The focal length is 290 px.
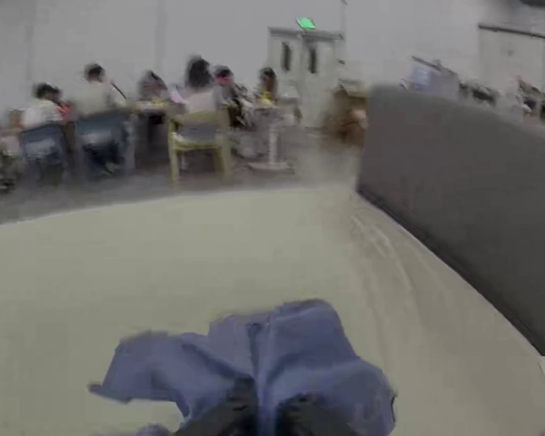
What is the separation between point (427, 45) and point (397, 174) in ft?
25.388

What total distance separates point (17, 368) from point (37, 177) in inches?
151.79

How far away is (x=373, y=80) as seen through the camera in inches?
248.24

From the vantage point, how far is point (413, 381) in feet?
1.505

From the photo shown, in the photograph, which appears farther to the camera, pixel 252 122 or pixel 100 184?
pixel 252 122

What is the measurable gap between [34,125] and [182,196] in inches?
98.33

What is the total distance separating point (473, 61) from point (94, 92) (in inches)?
383.70

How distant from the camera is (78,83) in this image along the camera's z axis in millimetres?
4382

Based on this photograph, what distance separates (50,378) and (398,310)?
2.553 ft

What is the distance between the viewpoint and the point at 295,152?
14.212ft

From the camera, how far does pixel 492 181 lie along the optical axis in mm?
650

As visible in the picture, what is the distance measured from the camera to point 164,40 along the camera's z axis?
15.228 ft

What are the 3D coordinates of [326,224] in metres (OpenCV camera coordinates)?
(0.191, 0.020, 1.031)

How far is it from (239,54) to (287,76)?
3.613ft

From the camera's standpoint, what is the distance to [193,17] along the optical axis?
4613mm

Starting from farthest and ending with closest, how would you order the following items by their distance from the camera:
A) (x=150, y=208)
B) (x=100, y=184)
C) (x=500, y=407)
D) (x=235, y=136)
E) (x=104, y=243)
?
(x=235, y=136) > (x=100, y=184) > (x=150, y=208) > (x=104, y=243) > (x=500, y=407)

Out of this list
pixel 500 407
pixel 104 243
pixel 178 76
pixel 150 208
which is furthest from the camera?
pixel 178 76

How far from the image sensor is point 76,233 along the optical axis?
0.899 meters

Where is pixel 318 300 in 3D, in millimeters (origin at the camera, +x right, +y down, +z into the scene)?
(108, 191, 664)

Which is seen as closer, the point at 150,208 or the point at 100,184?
the point at 150,208

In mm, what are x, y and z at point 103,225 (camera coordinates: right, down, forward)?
(-614, 11, 962)

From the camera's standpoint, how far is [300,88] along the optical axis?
597.9 cm

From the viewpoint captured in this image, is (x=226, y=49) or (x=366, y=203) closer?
(x=366, y=203)
